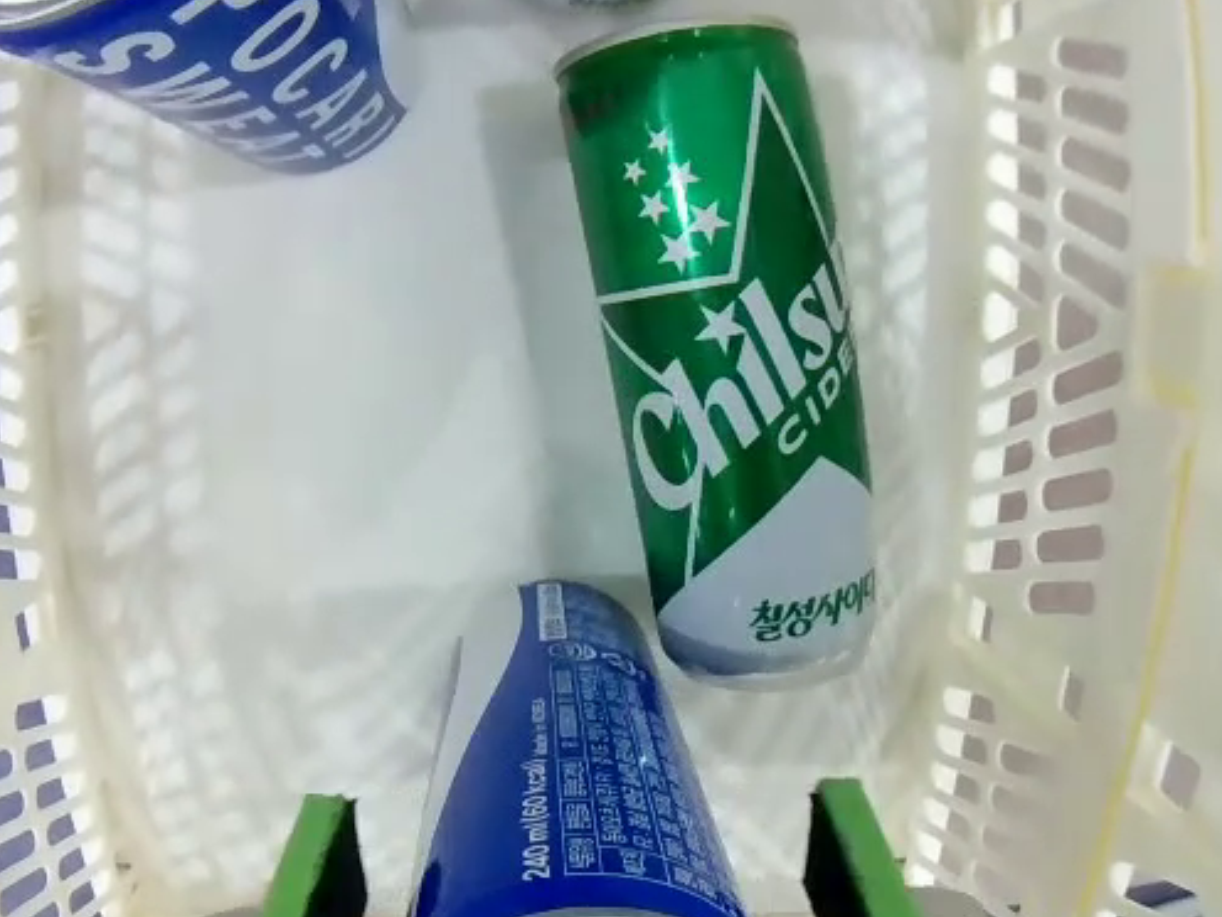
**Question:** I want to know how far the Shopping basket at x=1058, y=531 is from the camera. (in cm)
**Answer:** 16.8

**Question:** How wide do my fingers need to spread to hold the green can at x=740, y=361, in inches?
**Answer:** 1.8

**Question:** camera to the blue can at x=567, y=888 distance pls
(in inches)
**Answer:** 4.1

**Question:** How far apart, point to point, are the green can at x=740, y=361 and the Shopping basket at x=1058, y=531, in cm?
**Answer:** 8.0

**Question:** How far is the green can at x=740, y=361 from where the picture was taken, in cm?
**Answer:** 14.7

